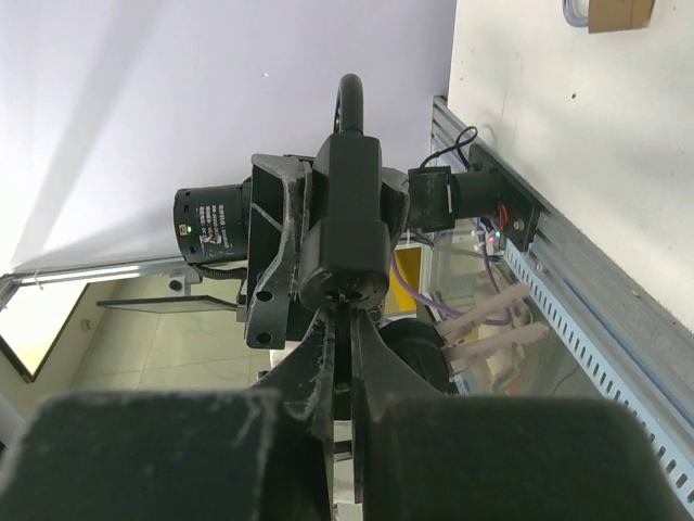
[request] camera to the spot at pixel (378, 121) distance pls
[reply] About 81.3cm from the camera.
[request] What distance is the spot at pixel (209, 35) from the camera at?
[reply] Roughly 68.7cm from the viewpoint.
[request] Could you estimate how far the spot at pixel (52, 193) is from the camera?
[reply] 80.9cm or so.
